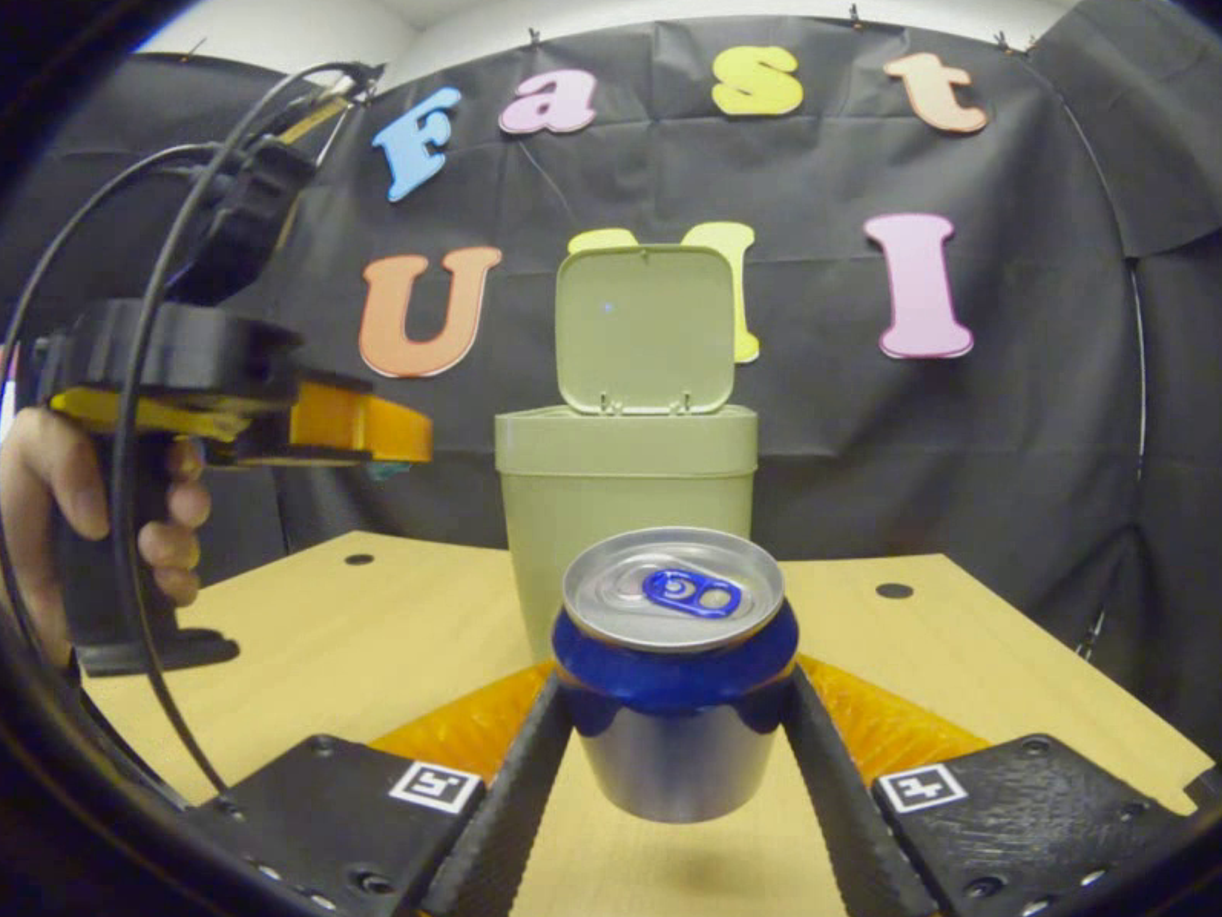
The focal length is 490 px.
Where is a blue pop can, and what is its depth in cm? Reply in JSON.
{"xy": [675, 635], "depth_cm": 9.9}
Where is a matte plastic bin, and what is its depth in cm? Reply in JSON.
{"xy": [627, 459], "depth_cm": 34.6}
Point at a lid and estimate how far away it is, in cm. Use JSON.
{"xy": [641, 295], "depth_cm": 50.1}
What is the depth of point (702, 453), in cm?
34.5
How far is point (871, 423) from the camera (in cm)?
78.2
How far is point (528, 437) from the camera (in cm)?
34.7
